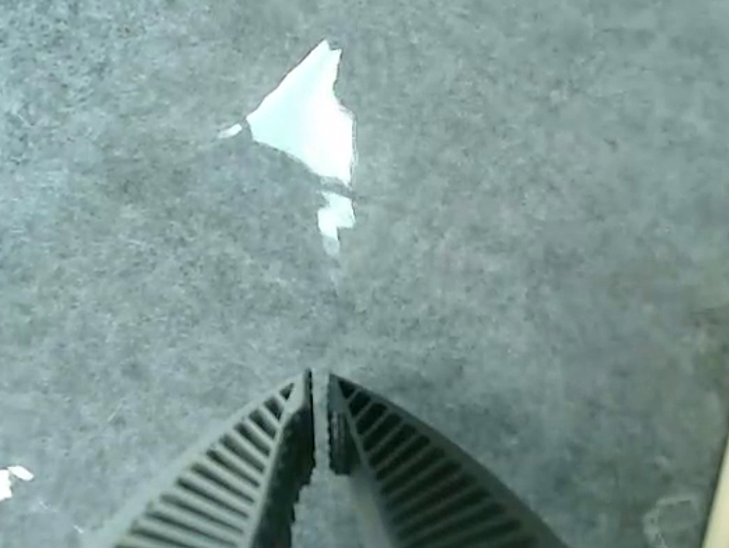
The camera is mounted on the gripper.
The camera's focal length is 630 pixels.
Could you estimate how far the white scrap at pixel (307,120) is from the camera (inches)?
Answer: 6.9 inches
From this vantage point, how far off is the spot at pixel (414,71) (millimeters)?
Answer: 179 millimeters
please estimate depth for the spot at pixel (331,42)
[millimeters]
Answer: 181 millimeters
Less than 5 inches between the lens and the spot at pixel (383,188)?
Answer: nope
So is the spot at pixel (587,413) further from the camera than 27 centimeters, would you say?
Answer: nope
